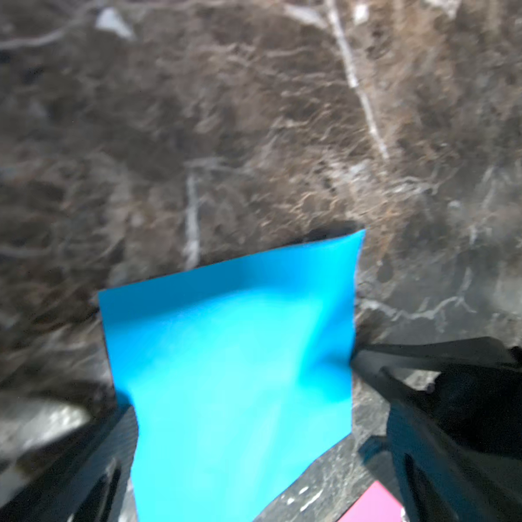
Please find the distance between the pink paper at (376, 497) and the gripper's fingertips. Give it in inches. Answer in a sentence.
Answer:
The distance from the fingertips to the pink paper at (376, 497) is 7.2 inches.
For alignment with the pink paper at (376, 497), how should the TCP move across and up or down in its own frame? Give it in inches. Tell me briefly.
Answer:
Shift 3.3 inches right and 6.1 inches down.
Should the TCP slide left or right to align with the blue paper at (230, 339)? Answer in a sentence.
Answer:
Aligning the TCP with the blue paper at (230, 339) requires a shift to the left.
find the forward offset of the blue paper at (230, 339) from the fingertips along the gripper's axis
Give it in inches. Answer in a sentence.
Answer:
For the fingertips to be even with the blue paper at (230, 339), the arm must advance 0.9 inches.
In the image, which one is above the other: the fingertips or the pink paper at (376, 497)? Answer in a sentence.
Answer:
The fingertips appear above the pink paper at (376, 497) in the image.
